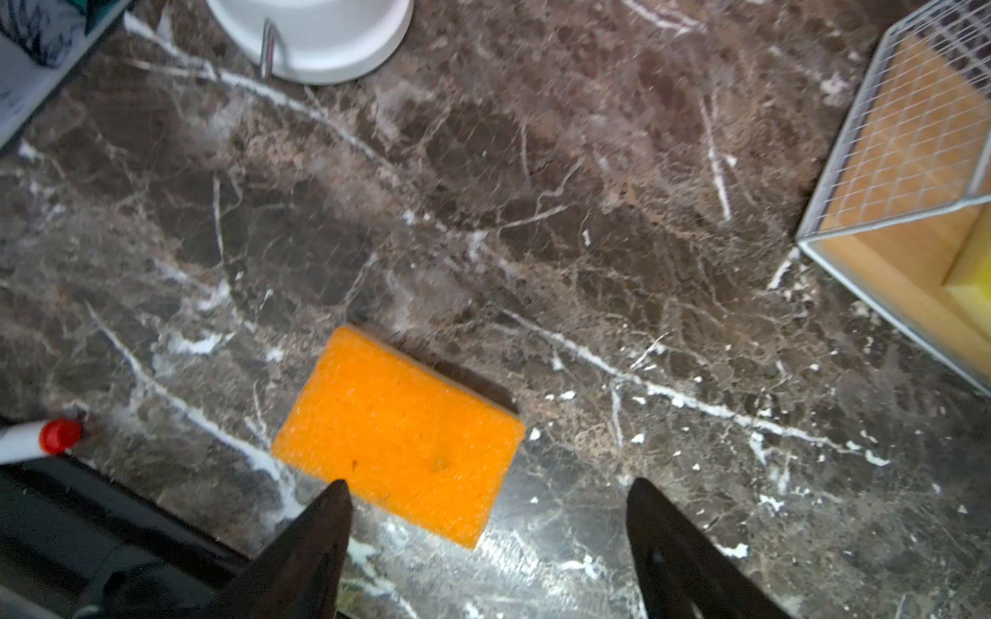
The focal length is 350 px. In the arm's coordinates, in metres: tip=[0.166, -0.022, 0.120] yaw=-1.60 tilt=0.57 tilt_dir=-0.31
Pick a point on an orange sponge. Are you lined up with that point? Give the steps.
Orange sponge: at (383, 426)
Going straight down, the gripper lands at: (450, 415)
Gap right in the picture ≈ -0.035 m
Gap up in the picture ≈ -0.004 m
Picture right, in the arm's axes = (cos(yaw), sin(yaw)) = (cos(-1.60), sin(-1.60)) = (-0.029, -1.000)
Picture up, in the arm's axes = (-sin(yaw), cos(yaw)) = (1.000, -0.029)
Move = gap right · picture right + gap up · picture up = -0.035 · (-0.029, -1.000) + (-0.004) · (1.000, -0.029) = (-0.003, 0.035) m
New position = tip + move = (0.166, -0.022) + (-0.003, 0.035) = (0.163, 0.013) m
Distance to move = √((-0.003)² + 0.035²) = 0.035 m
Lined up (within 0.02 m)? 0.035 ≥ 0.02, so no
